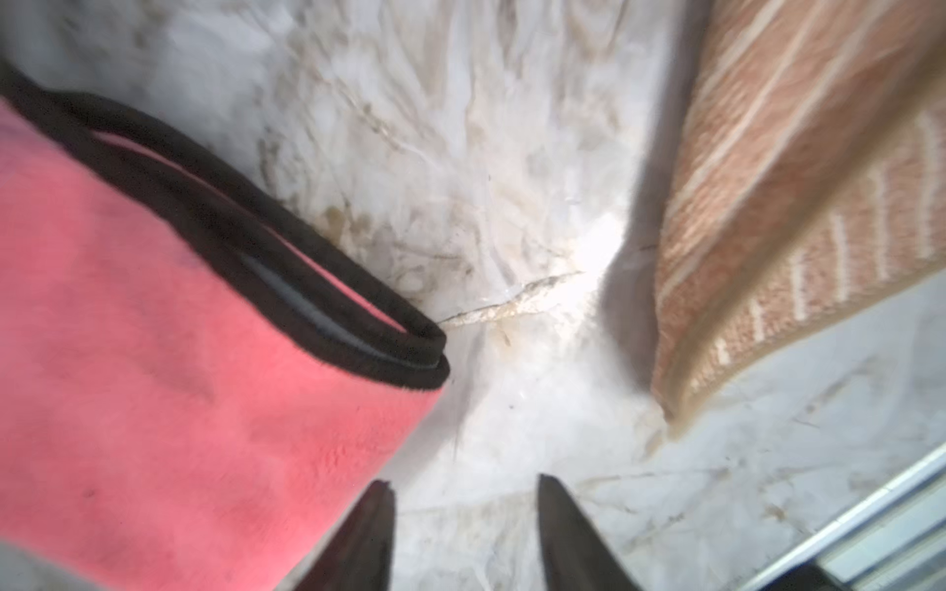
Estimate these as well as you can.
Operator: Find the gripper displacement, left-right and up-down in the camera view, that aligns it with the folded pink cloth at (179,358). Tell me briefly.
Robot: Go 8.5 centimetres to the left and 3.0 centimetres up.
Operator: How far forward, along the gripper's axis, is the folded pink cloth at (179,358) from the tips of the jaws? Tell me briefly.
Robot: Something like 1.7 centimetres.
